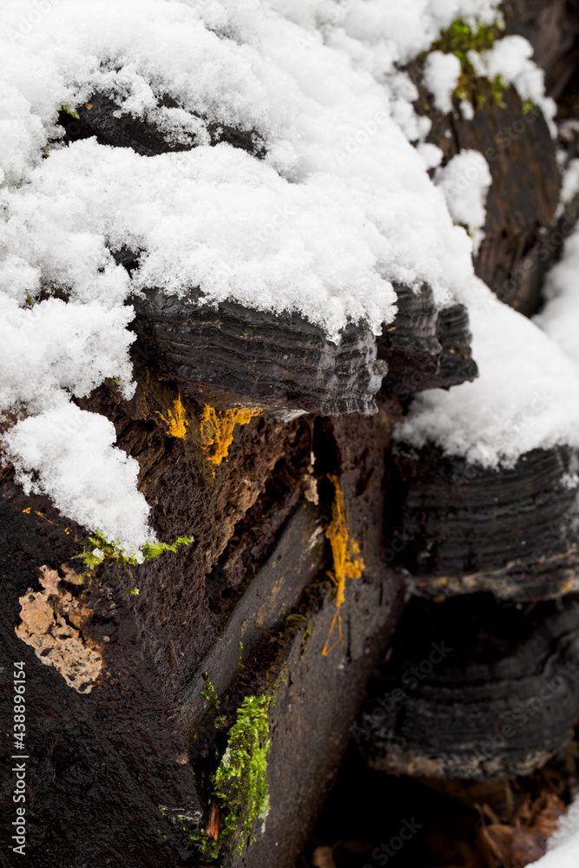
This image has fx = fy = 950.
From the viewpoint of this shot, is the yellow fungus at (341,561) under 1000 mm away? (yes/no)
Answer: Yes
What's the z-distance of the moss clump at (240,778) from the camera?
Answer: 459 mm
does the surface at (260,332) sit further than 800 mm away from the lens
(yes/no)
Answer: No
